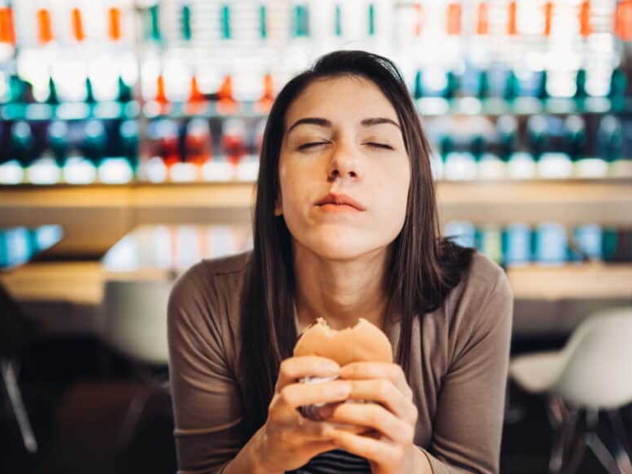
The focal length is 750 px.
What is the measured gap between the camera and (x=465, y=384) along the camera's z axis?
1.10 meters

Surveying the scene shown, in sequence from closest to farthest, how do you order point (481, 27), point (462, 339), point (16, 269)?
1. point (462, 339)
2. point (16, 269)
3. point (481, 27)

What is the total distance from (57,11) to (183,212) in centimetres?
141

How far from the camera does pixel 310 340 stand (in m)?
0.89

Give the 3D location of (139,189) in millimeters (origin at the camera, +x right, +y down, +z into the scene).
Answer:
(-1085, -291, 4706)

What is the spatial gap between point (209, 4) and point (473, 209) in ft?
6.56

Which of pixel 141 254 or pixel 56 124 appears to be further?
pixel 56 124

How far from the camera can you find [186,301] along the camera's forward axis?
1.15 m

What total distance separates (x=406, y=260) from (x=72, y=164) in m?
4.01

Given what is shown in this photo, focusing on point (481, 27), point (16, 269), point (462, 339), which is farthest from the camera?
point (481, 27)

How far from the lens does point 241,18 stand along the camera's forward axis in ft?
14.9

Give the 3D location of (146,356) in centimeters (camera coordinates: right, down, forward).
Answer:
(-65, 46, 291)

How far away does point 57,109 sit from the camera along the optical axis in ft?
15.3

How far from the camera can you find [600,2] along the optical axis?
4.39m

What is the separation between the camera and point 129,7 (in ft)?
14.8

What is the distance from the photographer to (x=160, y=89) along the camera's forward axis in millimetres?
4621

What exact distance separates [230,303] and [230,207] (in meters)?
3.42

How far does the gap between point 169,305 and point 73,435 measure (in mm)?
2382

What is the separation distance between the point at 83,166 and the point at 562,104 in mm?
2973

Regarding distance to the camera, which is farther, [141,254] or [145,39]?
[145,39]

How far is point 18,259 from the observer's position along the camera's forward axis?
3.21 m

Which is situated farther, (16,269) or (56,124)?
(56,124)

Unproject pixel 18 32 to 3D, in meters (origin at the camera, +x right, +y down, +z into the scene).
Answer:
(-1.78, -1.22, 4.61)
